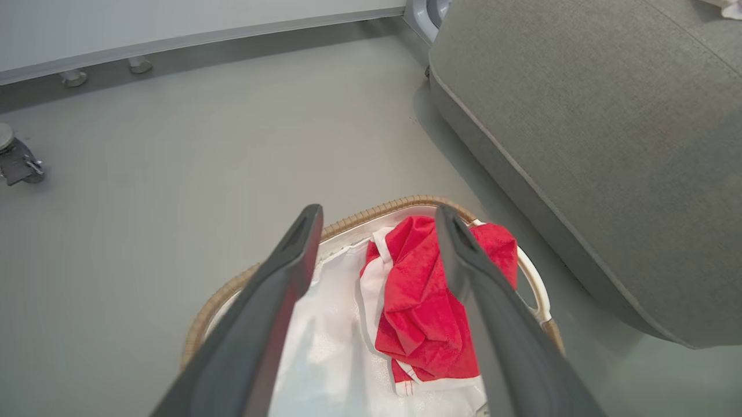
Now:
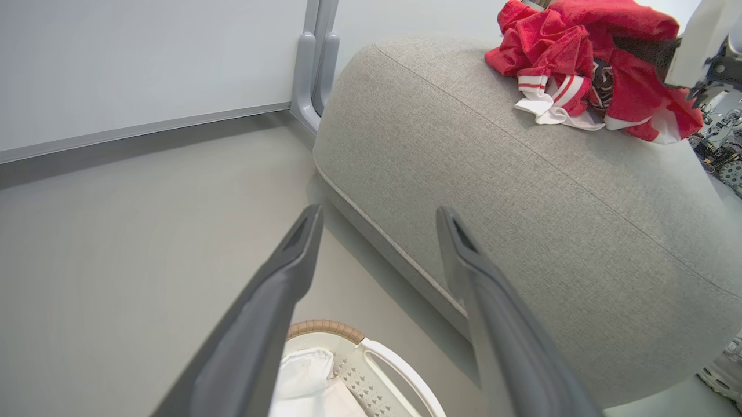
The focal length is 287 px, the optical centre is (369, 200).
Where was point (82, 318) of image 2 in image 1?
[237, 177]
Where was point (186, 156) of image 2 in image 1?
[308, 57]
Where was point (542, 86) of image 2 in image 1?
out of view
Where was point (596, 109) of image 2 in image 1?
out of view
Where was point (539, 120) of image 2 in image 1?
[724, 13]
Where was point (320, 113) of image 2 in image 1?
[432, 21]
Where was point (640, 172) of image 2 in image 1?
out of view
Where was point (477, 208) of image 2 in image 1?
[620, 112]
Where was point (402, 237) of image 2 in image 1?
[517, 145]
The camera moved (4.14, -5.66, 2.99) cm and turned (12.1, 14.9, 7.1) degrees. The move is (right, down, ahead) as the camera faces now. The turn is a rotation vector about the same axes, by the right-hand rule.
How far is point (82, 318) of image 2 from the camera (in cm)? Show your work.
Match in image 1: (237, 177)
Lens distortion: too large to triangulate
Depth by eye: about 29.6 cm
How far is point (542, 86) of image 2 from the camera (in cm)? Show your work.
Match in image 1: out of view, so can't triangulate
Depth by eye: about 30.1 cm
